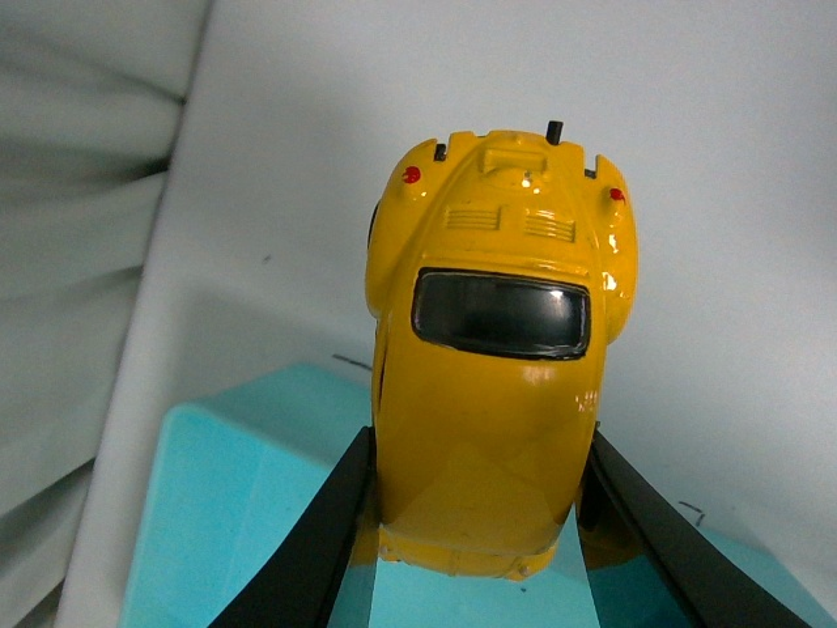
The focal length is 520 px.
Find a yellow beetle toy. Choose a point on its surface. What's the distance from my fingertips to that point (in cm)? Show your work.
Where the fingertips would meet: at (463, 431), depth ≈ 10.2 cm
Yellow beetle toy: at (496, 353), depth ≈ 7.8 cm
Forward = object depth − fingertip depth = 7.8 − 10.2 = -2.4 cm
Right of the fingertips ≈ 0.3 cm
Down from the fingertips ≈ -1.7 cm
Distance = √(forward² + right² + down²) = √((-2.4)² + 0.3² + (-1.7)²) = 3.0 cm
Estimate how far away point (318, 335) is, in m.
0.30
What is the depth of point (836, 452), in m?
0.26
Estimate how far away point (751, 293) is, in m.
0.26
